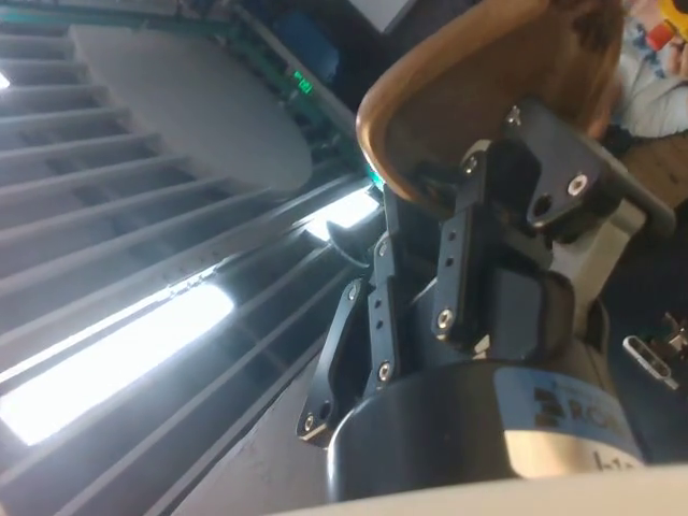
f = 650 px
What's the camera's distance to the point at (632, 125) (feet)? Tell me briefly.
Looks like 6.1 ft.
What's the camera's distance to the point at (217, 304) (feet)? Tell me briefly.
Looks like 8.3 ft.
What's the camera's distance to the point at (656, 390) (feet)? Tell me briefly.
Looks like 3.7 ft.
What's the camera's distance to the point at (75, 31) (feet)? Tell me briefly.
Looks like 10.7 ft.
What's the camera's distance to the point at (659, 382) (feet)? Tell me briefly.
Looks like 3.6 ft.
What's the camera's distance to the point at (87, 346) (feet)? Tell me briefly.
Looks like 6.6 ft.
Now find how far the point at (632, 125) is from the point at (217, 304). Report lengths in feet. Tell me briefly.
It's about 5.1 ft.
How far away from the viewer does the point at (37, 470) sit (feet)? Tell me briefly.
5.8 ft.
